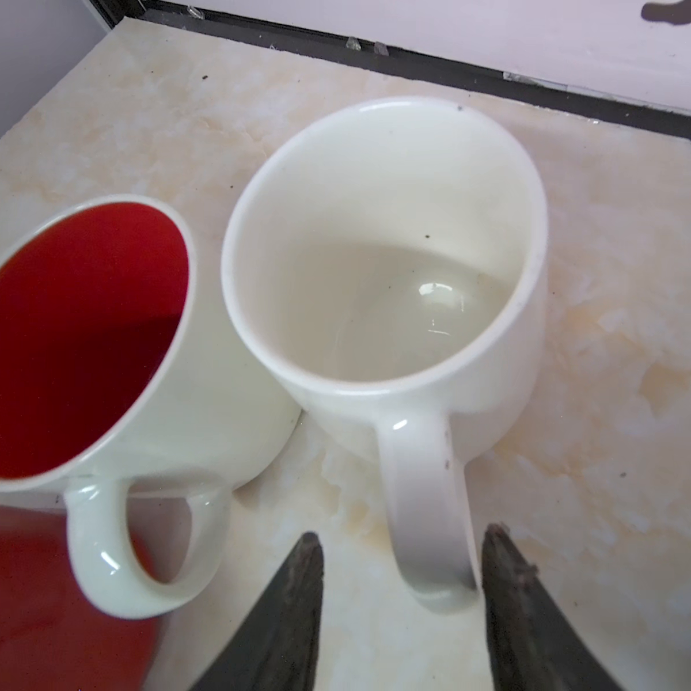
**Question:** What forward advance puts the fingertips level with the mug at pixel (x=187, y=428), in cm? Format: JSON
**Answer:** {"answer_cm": 2.4}

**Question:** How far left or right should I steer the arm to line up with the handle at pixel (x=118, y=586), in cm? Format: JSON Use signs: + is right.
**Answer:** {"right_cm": -7.5}

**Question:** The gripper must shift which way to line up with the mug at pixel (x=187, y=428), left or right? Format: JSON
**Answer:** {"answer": "left"}

